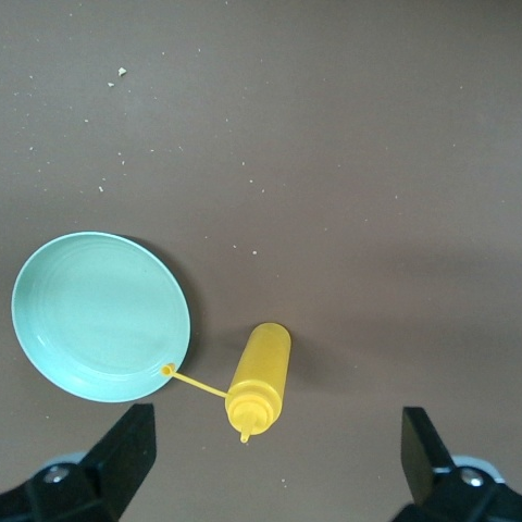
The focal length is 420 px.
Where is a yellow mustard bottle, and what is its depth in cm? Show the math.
Location: (256, 392)
Edge pixels: (234, 373), (283, 392)
Size in pixels = √((283 − 234)² + (392 − 373)²) = 53 px
True size ≈ 4.6 cm
Distance from the camera = focal length × true size / size in pixels = 420 × 4.6 / 53 = 36.5 cm
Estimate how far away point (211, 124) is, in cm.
43.5
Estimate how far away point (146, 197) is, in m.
0.45
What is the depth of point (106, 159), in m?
0.45
